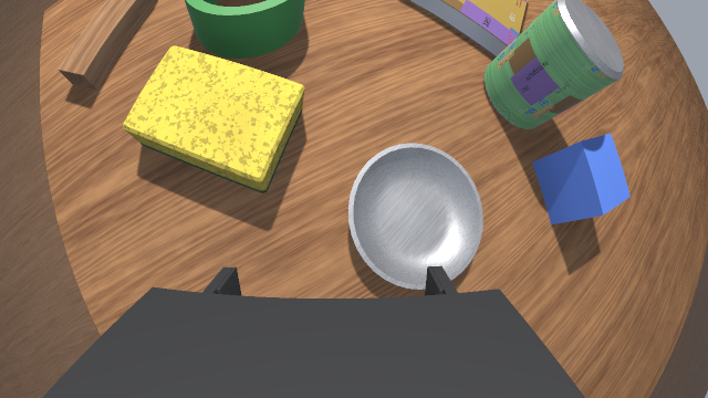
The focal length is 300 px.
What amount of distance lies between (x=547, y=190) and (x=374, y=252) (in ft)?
0.549

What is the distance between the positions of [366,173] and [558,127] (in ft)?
0.726

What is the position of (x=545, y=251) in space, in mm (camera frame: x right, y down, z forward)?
(167, 46, 226)

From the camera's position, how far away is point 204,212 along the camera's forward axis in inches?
7.00

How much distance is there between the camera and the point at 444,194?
0.209 meters

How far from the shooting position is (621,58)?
14.7 cm

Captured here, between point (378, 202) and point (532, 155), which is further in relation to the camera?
point (532, 155)

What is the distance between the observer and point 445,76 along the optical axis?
23.6 centimetres

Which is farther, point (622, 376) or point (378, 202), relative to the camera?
point (622, 376)

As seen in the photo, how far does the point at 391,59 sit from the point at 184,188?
18.4cm

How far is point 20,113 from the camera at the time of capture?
2.091ft

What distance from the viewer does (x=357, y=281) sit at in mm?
190

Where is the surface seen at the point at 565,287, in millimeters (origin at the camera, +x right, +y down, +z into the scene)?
(195, 82, 224)

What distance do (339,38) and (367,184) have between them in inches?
4.96

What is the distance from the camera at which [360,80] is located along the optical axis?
21.8 centimetres

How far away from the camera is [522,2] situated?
10.26 inches

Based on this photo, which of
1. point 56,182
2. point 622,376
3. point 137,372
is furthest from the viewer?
point 622,376
